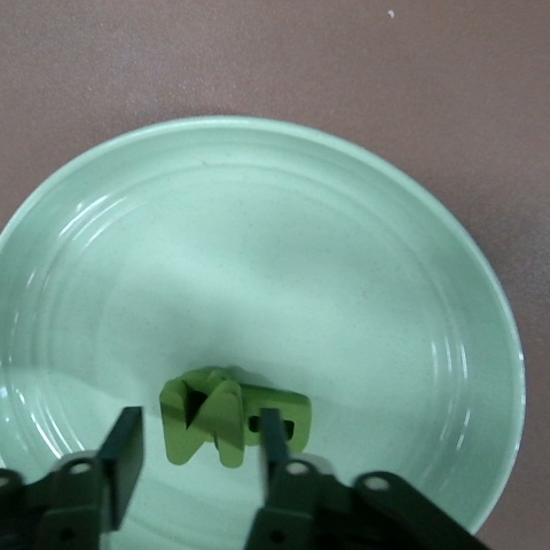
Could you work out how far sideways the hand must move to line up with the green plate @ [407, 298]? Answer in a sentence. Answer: For the fingers to line up with the green plate @ [407, 298], the hand should shift 7.5 cm right.
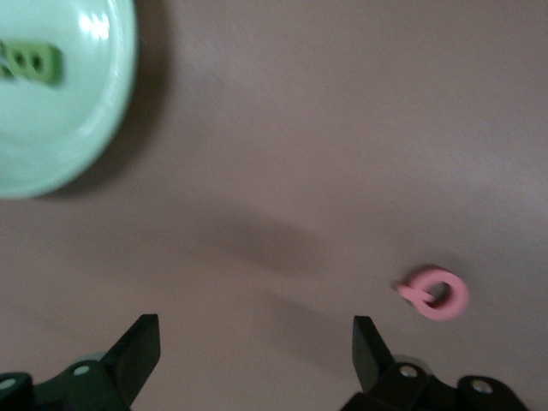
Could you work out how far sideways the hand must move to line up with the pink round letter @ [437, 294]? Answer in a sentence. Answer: For the fingers to line up with the pink round letter @ [437, 294], the hand should shift 11.3 cm right.
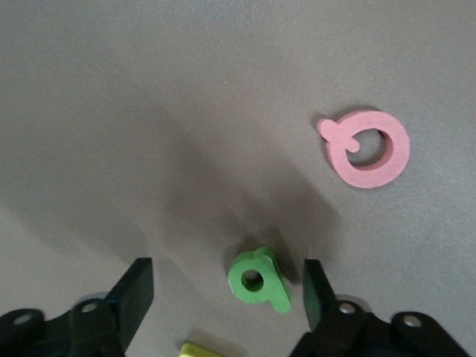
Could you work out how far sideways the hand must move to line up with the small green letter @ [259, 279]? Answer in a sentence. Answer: For the fingers to line up with the small green letter @ [259, 279], the hand should shift 1.6 cm right.
